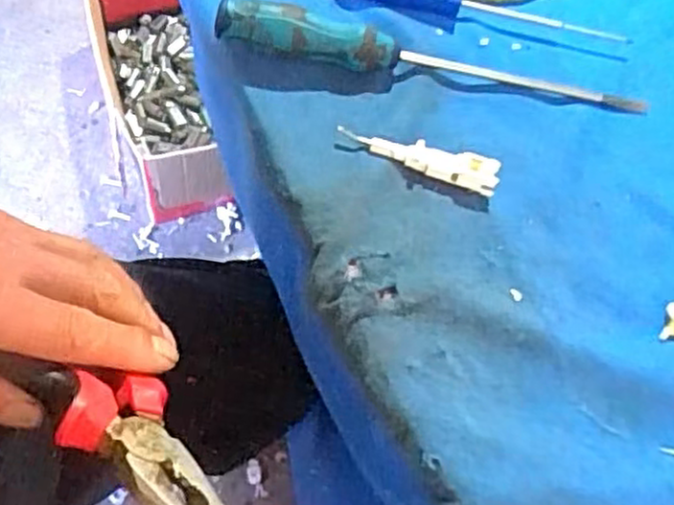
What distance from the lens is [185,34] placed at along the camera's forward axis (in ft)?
3.718

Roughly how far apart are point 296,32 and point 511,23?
14.3cm

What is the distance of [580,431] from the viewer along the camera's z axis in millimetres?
359

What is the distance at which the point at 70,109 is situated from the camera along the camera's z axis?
112.7 cm

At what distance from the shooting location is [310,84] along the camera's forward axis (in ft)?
1.370

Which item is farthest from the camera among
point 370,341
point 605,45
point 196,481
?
point 605,45

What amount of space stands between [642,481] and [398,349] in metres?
0.110

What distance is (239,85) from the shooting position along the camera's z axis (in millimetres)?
413

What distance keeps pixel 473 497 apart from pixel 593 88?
0.808ft

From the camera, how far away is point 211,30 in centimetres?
42.5

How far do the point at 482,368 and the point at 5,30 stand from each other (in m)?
1.111

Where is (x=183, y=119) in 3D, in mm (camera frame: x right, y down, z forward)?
(-236, -205, 1071)

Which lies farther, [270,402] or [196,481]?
[270,402]

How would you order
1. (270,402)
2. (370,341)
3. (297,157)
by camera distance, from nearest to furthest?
(370,341) < (297,157) < (270,402)

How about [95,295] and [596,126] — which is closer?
[95,295]

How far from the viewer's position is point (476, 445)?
1.141ft

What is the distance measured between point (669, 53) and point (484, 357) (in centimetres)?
24.6

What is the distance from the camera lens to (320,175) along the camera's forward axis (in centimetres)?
39.6

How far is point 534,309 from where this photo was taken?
37.8cm

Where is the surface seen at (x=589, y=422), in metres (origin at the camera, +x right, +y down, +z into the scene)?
(0.107, 0.069, 0.362)

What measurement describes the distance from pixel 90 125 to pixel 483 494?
955 millimetres

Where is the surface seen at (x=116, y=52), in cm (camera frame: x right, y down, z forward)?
(-36.4, -32.9, 112.2)

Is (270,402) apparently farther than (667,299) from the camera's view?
Yes
